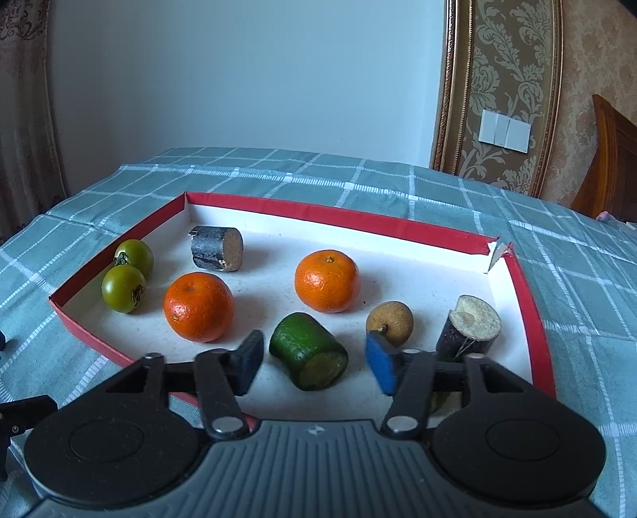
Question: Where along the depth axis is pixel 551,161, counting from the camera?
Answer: approximately 27.7in

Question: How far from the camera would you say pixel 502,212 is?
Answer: approximately 15.0in

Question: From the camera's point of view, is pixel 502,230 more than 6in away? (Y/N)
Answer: Y

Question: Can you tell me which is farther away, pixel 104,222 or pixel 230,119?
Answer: pixel 230,119

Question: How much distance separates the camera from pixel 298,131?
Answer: approximately 29.5in

